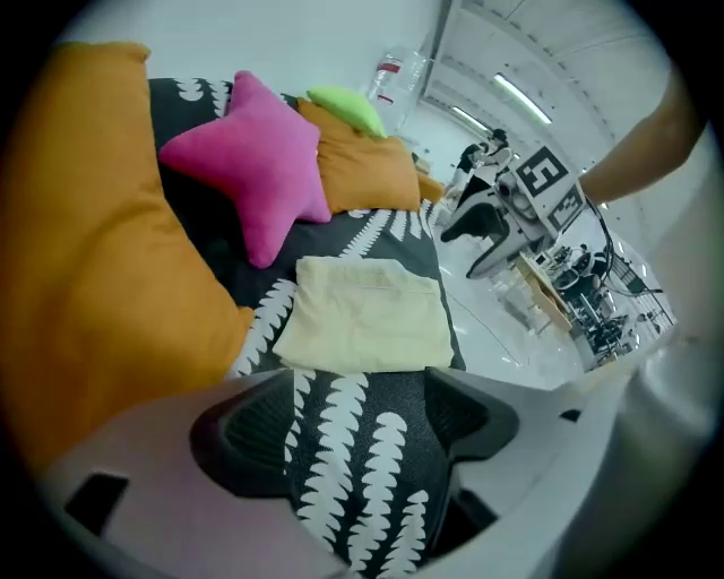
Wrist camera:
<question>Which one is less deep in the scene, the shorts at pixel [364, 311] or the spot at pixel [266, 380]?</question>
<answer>the spot at pixel [266, 380]</answer>
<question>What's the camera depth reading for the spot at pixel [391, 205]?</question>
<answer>59.1 centimetres</answer>
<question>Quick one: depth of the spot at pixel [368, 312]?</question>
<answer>26.1 centimetres</answer>
